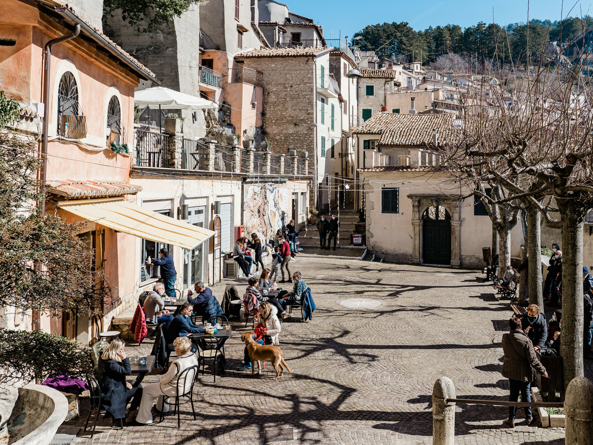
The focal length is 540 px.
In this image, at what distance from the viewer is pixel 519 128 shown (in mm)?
9314

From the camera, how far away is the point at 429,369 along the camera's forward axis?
986cm

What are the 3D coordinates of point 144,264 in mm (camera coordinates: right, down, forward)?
(-4121, 1127, 14704)

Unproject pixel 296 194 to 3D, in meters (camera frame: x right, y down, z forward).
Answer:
(-0.02, -1.60, 31.12)

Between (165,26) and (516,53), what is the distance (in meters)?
29.4

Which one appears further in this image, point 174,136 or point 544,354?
point 174,136

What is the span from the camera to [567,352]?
7850 mm

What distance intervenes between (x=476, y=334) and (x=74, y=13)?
34.3 feet

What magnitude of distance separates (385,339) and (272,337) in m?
2.71

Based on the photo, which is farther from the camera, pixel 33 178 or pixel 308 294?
pixel 308 294

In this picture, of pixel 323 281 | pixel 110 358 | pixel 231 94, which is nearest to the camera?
pixel 110 358

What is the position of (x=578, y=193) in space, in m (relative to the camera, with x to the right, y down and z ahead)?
(4.11, -0.42, 7.80)

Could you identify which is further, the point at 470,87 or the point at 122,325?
the point at 470,87

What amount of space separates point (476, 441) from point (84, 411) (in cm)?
550

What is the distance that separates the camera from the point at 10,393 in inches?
271

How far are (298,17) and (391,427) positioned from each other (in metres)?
48.2

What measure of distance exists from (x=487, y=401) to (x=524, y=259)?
11324 millimetres

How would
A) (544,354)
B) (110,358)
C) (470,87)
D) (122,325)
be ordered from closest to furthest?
(110,358) < (544,354) < (122,325) < (470,87)

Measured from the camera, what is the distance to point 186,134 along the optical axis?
1149 inches

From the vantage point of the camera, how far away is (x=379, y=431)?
7.25 metres

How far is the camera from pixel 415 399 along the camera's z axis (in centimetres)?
839

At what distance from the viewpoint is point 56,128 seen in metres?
9.70

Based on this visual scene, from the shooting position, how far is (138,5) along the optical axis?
26.2m
